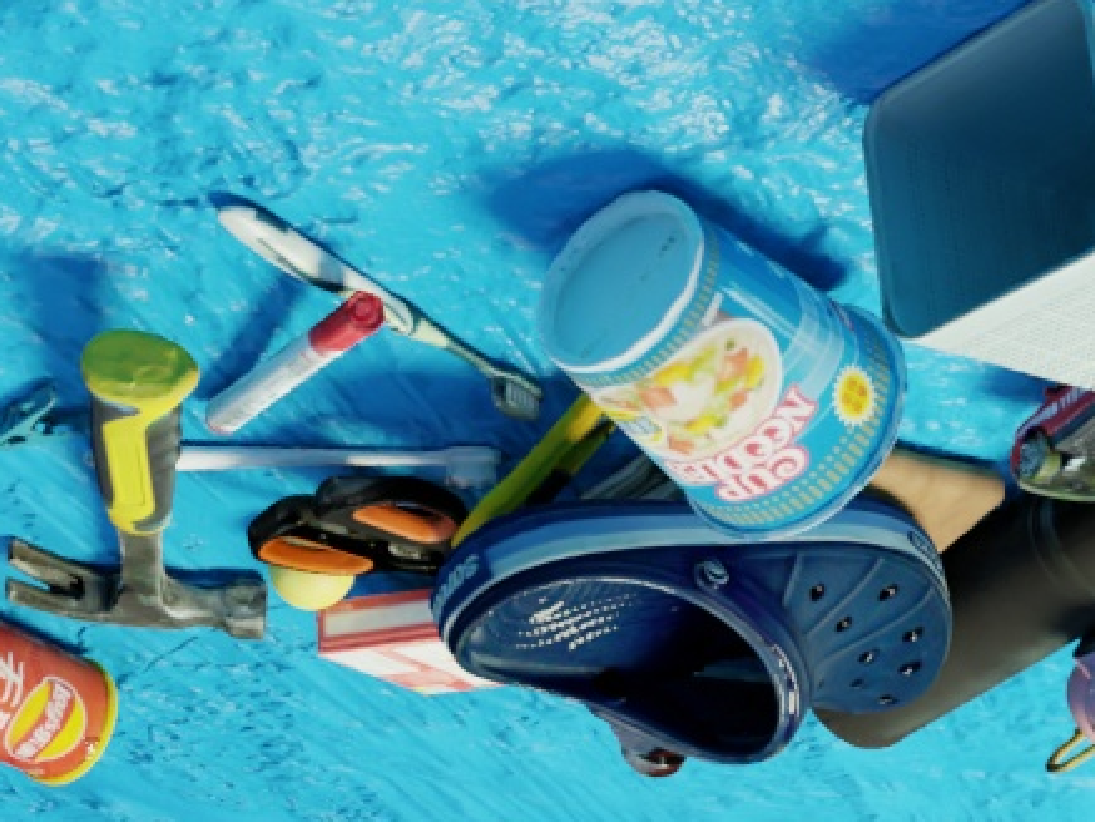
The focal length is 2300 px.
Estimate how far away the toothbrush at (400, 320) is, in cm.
87.0
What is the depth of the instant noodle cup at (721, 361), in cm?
81.5
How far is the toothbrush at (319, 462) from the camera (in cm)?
99.2
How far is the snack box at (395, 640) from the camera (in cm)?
113.0
